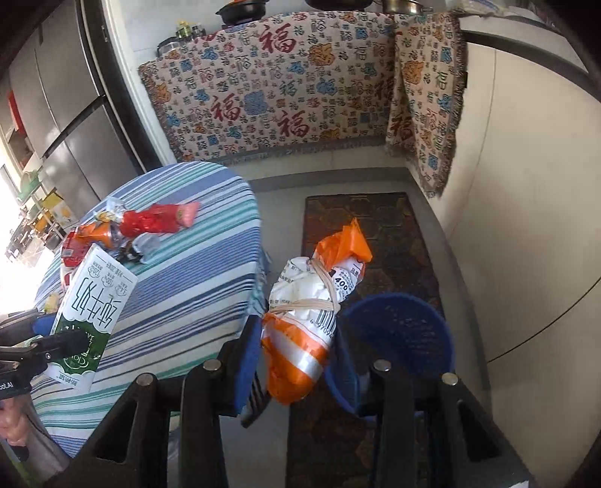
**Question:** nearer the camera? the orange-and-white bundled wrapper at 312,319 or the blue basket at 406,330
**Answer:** the orange-and-white bundled wrapper

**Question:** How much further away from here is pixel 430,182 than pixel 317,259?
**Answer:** 51.4 centimetres

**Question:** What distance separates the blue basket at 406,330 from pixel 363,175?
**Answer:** 73.8 centimetres

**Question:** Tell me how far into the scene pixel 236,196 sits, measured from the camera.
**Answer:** 34.4 centimetres

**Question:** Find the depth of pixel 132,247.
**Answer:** 26.8 centimetres

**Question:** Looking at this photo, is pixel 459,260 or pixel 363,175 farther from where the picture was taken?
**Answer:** pixel 363,175

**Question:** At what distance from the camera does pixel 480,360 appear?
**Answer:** 45.1 centimetres

